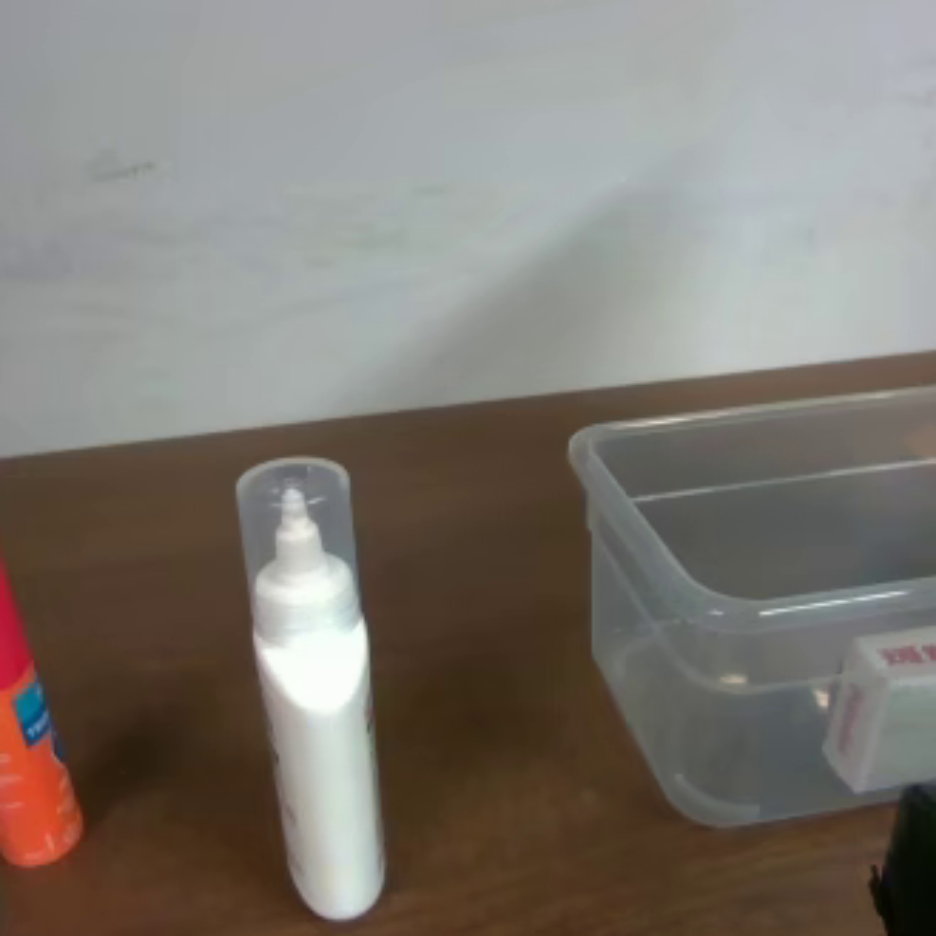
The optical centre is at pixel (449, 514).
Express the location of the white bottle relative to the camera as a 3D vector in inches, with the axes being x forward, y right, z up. [9.4, -1.4, -1.0]
